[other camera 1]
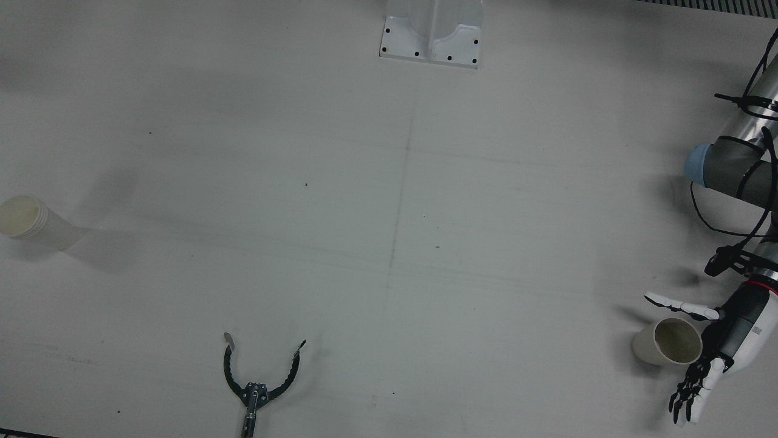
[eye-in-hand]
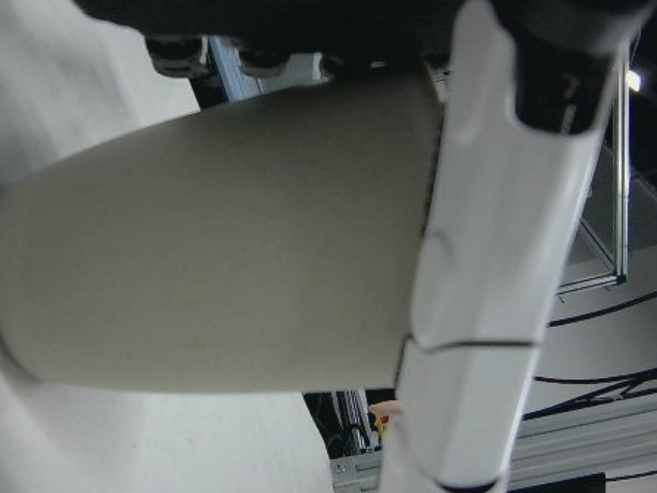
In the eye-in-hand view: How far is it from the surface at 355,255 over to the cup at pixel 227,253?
24 mm.

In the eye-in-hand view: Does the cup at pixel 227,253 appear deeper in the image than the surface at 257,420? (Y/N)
N.

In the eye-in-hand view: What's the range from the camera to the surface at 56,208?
141 mm.

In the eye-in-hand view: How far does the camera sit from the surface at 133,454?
219 mm.

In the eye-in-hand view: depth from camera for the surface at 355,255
119 mm.

